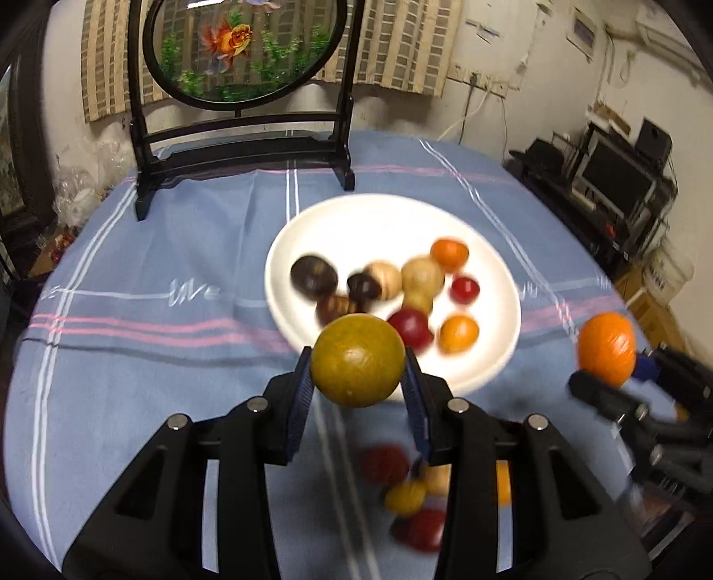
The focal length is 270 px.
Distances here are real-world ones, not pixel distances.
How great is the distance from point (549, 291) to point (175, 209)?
537 mm

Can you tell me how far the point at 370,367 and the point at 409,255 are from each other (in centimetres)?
23.2

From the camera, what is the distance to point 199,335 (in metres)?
0.209

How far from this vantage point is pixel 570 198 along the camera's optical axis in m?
0.843

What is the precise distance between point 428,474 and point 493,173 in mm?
602

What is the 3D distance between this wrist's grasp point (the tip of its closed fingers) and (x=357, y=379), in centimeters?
3.7

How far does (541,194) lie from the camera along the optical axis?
39.39 inches

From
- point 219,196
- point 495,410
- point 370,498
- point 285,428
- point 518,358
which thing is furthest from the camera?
point 219,196

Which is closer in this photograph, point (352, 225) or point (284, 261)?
point (284, 261)

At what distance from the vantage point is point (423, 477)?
147 mm

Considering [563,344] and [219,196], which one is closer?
[563,344]

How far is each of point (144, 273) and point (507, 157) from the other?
1545 millimetres

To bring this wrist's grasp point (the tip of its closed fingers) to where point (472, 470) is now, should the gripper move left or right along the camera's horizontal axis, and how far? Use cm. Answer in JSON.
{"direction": "right", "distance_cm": 2.9}

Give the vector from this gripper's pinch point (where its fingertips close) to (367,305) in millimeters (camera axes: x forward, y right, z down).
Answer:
(98, 10, -16)

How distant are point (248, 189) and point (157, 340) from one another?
0.262m

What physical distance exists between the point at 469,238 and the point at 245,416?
1.041ft

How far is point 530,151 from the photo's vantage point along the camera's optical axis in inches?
38.93

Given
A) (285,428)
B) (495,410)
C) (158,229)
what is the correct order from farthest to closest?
(158,229), (495,410), (285,428)

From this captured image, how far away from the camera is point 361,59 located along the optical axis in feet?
2.385

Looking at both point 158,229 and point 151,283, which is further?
point 158,229

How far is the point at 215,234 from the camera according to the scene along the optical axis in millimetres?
297

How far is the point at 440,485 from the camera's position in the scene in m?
0.139

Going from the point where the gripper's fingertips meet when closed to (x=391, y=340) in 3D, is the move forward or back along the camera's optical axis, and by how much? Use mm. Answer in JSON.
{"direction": "back", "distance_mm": 27}

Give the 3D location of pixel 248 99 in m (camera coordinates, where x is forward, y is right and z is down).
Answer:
(0.321, -0.161, -0.275)

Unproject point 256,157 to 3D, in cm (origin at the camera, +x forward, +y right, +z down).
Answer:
(39.4, -16.4, -20.6)

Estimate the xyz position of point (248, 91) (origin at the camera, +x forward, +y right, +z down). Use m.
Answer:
(0.312, -0.161, -0.286)

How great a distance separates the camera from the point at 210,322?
21.4 cm
